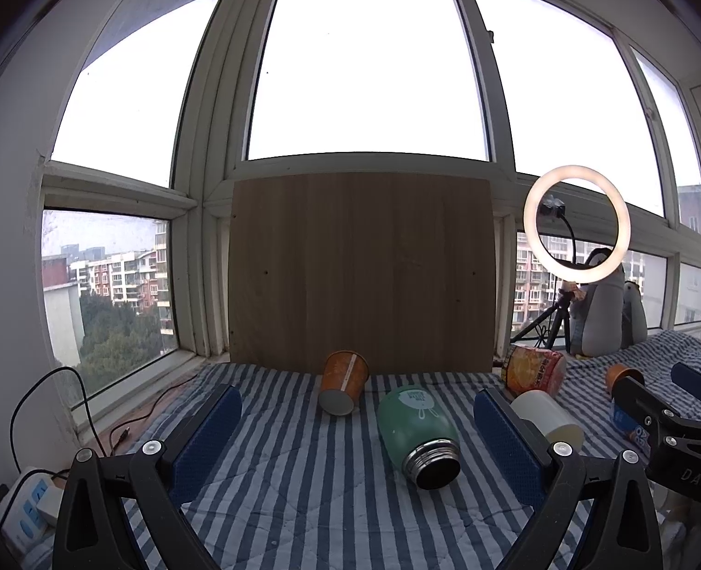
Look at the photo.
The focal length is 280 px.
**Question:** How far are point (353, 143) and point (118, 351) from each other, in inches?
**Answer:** The Euclidean distance from point (353, 143) to point (118, 351) measures 25.4 inches.

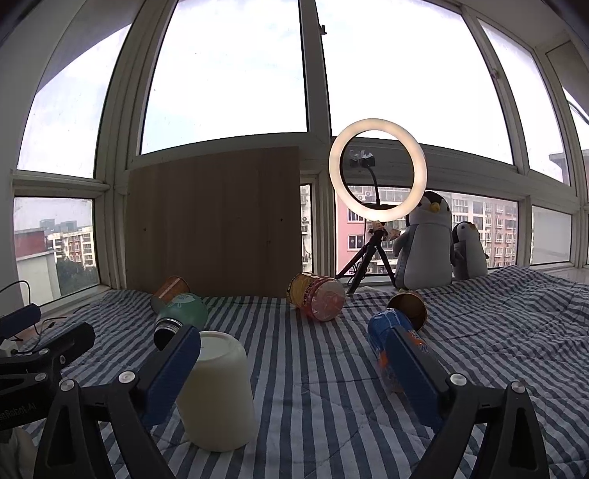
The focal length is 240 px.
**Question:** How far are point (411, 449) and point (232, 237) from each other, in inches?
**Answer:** The Euclidean distance from point (411, 449) to point (232, 237) measures 22.6 inches.

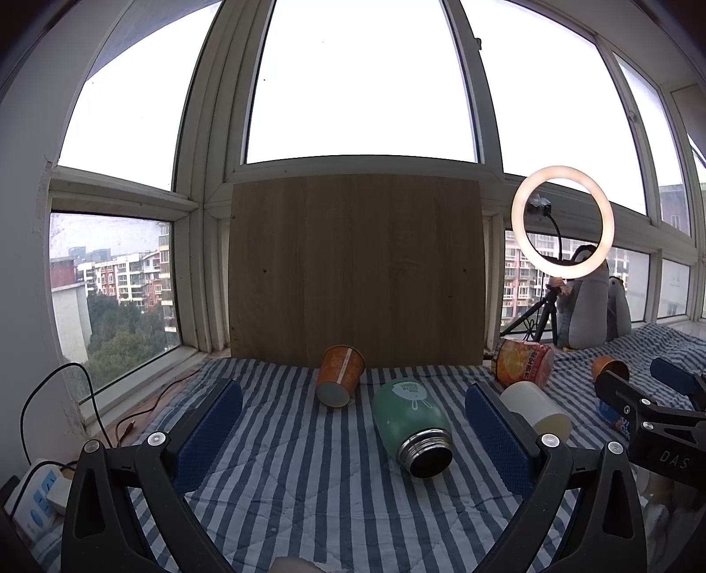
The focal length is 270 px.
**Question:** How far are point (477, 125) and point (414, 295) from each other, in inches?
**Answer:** The Euclidean distance from point (477, 125) to point (414, 295) measures 18.4 inches.

